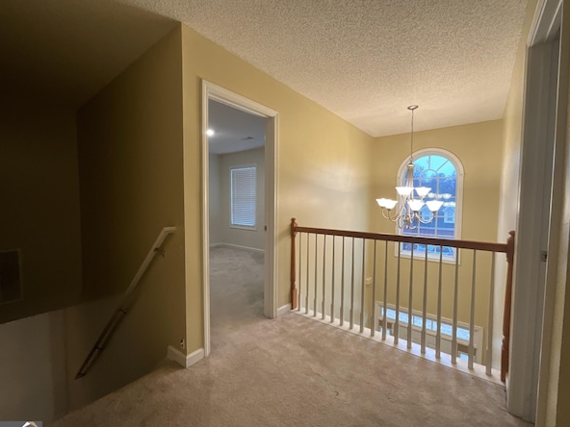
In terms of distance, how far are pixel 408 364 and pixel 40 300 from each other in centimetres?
427

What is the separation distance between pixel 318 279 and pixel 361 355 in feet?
3.99

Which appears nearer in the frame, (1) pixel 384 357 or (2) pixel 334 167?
(1) pixel 384 357

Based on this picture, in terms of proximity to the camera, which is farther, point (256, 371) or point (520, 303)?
point (256, 371)

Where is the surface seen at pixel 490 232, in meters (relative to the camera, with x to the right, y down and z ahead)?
(3.19, 0.29, 3.87)

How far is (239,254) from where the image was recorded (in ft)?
18.7

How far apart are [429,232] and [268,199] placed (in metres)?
3.49

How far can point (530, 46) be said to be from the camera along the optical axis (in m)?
1.32

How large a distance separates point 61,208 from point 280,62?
3.41 metres

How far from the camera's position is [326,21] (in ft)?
5.52

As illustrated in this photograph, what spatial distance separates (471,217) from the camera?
13.2 ft

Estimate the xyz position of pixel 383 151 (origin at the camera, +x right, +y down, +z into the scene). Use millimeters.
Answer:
(1912, -1211, 4806)

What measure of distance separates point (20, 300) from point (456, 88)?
5.64m

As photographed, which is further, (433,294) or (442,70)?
(433,294)

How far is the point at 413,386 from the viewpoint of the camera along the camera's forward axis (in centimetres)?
164

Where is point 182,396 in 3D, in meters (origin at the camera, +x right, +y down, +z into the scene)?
(-0.65, 1.15, 1.53)

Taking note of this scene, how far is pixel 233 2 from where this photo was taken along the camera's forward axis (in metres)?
1.52

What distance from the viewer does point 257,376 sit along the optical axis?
172 cm

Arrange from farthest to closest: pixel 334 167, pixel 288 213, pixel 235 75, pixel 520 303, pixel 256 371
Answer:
pixel 334 167, pixel 288 213, pixel 235 75, pixel 256 371, pixel 520 303

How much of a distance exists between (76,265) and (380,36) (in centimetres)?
444

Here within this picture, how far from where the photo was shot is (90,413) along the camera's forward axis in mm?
1413

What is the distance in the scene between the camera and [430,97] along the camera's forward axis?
9.53ft

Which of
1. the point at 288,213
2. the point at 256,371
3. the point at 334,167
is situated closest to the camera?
the point at 256,371
